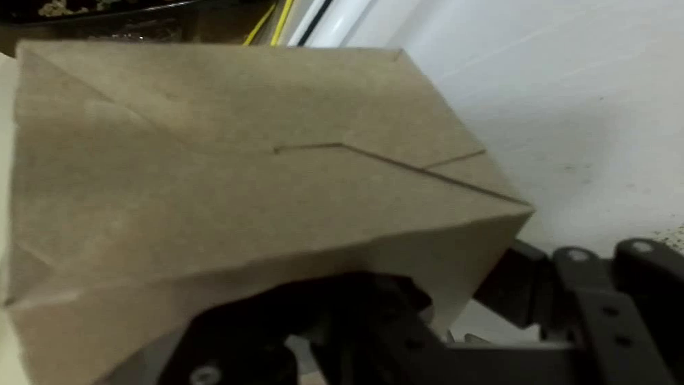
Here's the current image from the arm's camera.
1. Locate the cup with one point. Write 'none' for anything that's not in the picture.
none
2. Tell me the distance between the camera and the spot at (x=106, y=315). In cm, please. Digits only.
9.4
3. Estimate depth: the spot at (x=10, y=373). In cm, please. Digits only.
31.6
